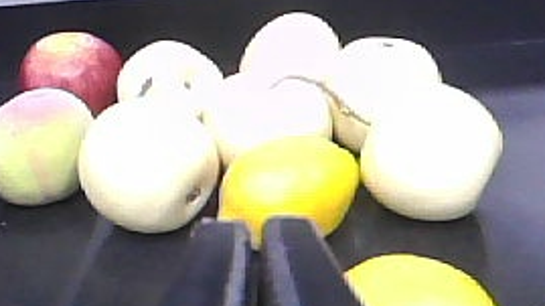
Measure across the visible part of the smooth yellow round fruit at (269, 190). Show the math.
True size ≈ 8.3 cm
Endpoints: (219, 197), (358, 180)
Size in the image = √((358 - 219)² + (197 - 180)²) = 140 px
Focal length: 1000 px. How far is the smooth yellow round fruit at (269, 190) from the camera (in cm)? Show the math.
Distance from the camera = focal length · true size / size in the image = 1000 · 8.3 / 140 = 59.3 cm
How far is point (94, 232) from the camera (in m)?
0.639
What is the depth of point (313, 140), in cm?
60.7
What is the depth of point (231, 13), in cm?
82.9
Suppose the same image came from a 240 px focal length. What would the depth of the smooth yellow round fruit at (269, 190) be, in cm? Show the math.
Distance from the camera = focal length · true size / size in the image = 240 · 8.3 / 140 = 14.2 cm
